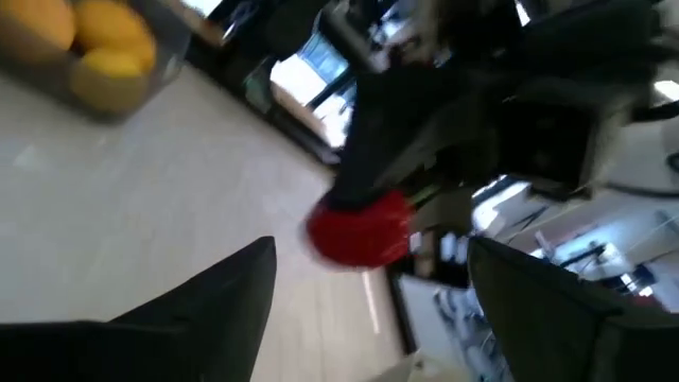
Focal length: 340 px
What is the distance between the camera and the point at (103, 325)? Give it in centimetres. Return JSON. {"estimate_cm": 3.9}
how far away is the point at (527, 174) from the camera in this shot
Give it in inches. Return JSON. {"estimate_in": 6.7}
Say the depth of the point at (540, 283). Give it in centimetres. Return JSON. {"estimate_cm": 7.3}
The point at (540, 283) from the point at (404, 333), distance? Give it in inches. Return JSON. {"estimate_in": 19.8}
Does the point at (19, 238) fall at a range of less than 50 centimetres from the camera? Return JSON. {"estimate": true}
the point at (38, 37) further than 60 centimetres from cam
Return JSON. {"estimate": false}
